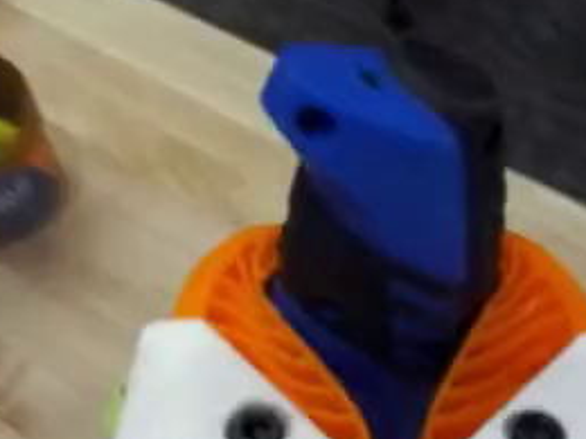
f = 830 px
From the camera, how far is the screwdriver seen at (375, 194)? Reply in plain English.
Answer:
The screwdriver seen at (375, 194) appears at a camera distance of 0.154 m.
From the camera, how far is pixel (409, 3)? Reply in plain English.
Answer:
Pixel (409, 3) appears at a camera distance of 2.269 m.
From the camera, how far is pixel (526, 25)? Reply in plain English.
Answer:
Pixel (526, 25) appears at a camera distance of 2.183 m.
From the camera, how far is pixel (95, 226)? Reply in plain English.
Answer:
Pixel (95, 226) appears at a camera distance of 0.729 m.
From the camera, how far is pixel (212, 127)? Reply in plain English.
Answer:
Pixel (212, 127) appears at a camera distance of 0.785 m.
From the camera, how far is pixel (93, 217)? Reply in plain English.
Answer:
Pixel (93, 217) appears at a camera distance of 0.736 m.
